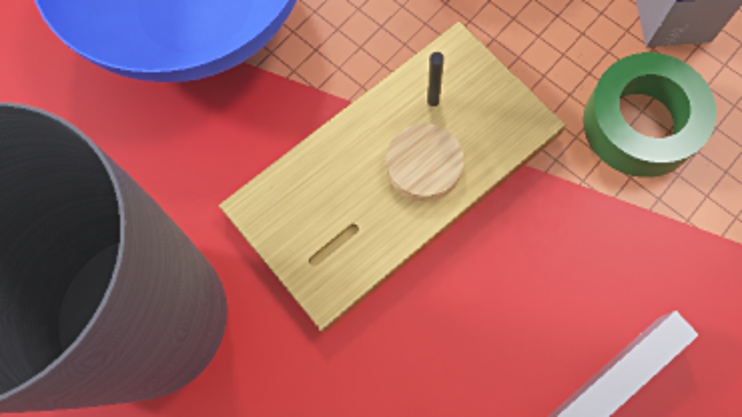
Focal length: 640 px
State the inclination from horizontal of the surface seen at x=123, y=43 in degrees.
34
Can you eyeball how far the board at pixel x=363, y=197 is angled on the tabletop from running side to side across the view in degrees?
40
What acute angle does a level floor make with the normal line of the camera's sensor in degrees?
72
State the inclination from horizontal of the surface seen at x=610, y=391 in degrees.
0
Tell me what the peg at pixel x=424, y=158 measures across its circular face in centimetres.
3.4
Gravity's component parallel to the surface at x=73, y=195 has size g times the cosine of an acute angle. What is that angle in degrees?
3
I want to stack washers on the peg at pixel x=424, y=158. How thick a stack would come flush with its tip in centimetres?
0.8
